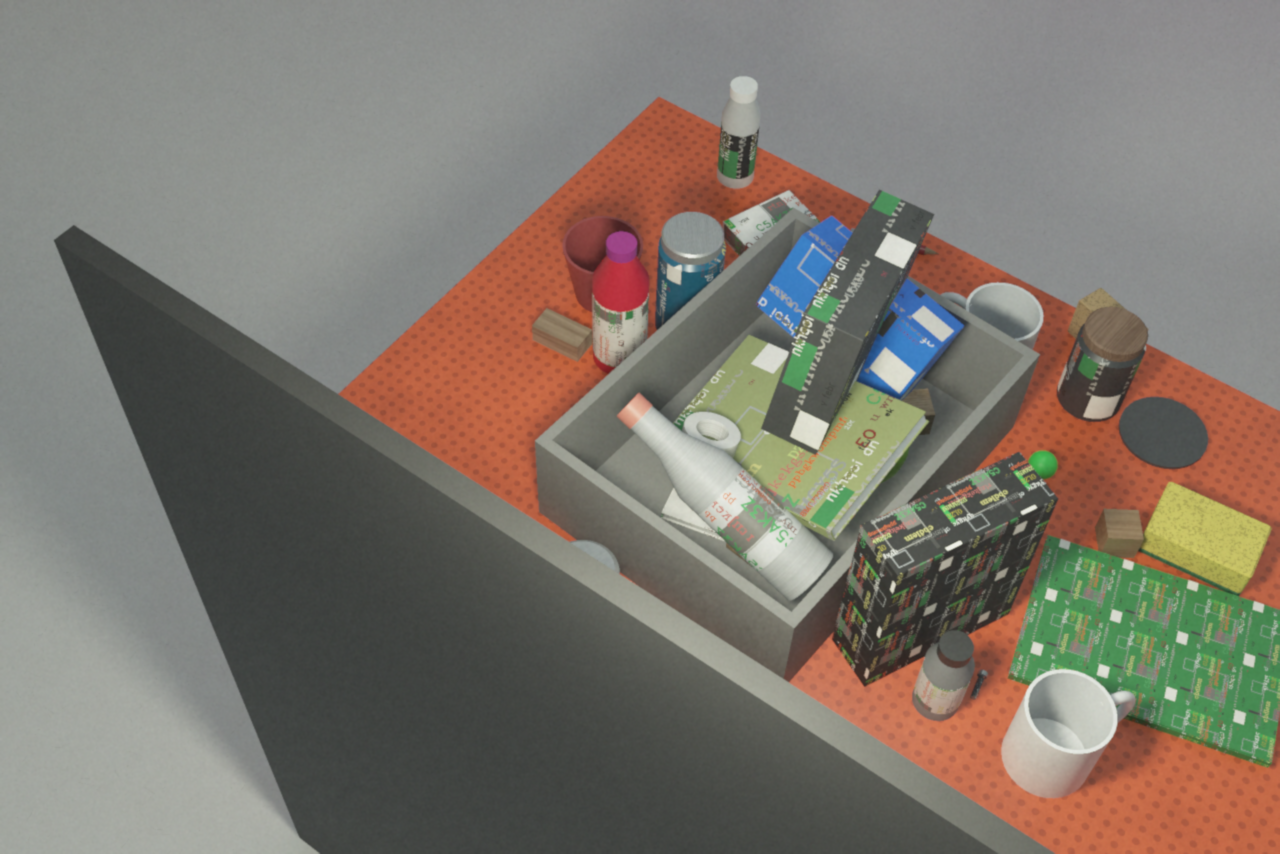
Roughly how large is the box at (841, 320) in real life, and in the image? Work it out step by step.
Real size ≈ 25.0 cm
Opposite edges: (784, 439), (901, 200)
Size in pixels = √((901 - 784)² + (439 - 200)²) = 266 px
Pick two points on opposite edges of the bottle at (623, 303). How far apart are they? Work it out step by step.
Real size ≈ 5.6 cm
Opposite edges: (592, 303), (648, 303)
Size in pixels = 648 - 592 = 56 px
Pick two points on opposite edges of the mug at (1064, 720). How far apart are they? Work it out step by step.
Real size ≈ 11.5 cm
Opposite edges: (1021, 787), (1092, 678)
Size in pixels = √((1092 - 1021)² + (787 - 678)²) = 130 px
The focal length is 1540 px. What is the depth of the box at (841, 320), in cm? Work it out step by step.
Depth = focal length · real size / size in pixels = 1540 · 25.0 / 266 = 144.7 cm
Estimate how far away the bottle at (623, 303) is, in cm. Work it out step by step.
Depth = focal length · real size / size in pixels = 1540 · 5.6 / 56 = 154.0 cm
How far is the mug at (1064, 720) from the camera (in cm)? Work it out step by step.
Depth = focal length · real size / size in pixels = 1540 · 11.5 / 130 = 136.2 cm
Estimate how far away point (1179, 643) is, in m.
1.443
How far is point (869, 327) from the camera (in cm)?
133.5
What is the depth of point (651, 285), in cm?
170.7
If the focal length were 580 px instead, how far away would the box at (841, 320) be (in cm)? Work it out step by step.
Depth = focal length · real size / size in pixels = 580 · 25.0 / 266 = 54.5 cm
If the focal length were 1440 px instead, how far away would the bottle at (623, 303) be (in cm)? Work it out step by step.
Depth = focal length · real size / size in pixels = 1440 · 5.6 / 56 = 144.0 cm
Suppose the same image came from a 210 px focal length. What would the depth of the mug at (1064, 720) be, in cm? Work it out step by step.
Depth = focal length · real size / size in pixels = 210 · 11.5 / 130 = 18.6 cm
